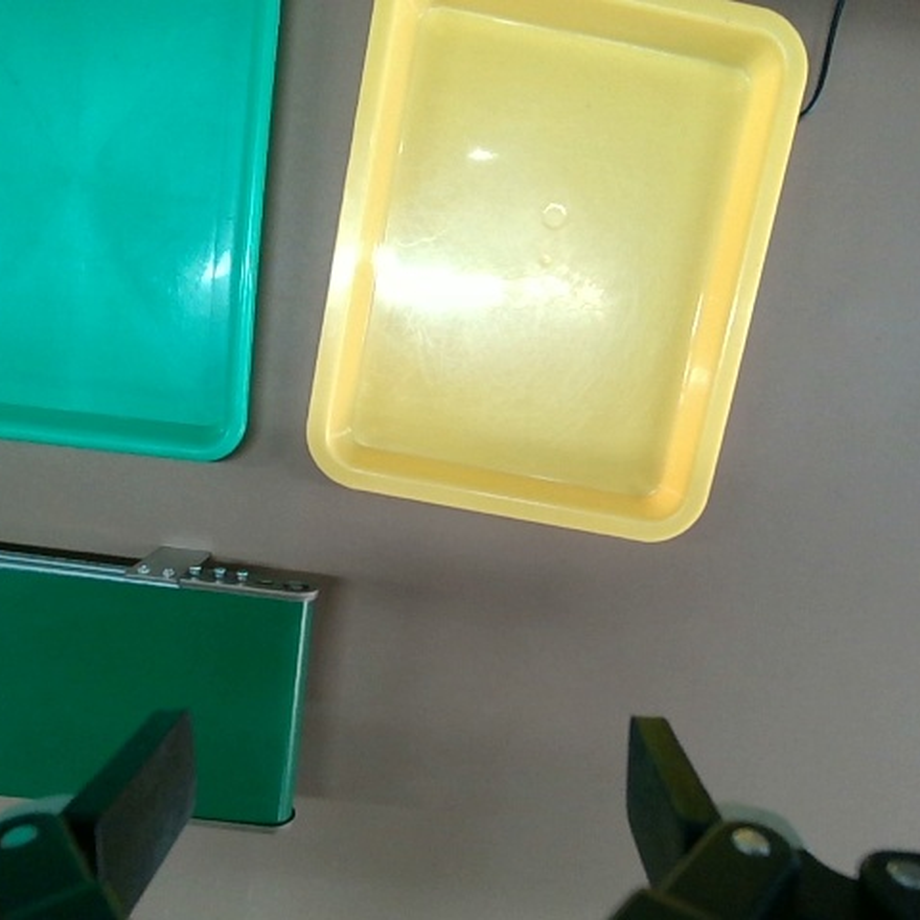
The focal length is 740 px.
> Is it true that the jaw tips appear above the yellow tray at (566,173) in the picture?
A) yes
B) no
B
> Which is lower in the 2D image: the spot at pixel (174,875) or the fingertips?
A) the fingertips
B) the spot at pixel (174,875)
B
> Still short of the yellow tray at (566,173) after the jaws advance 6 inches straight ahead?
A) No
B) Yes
B
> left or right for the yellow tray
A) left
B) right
B
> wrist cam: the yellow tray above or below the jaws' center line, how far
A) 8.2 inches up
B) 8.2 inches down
A
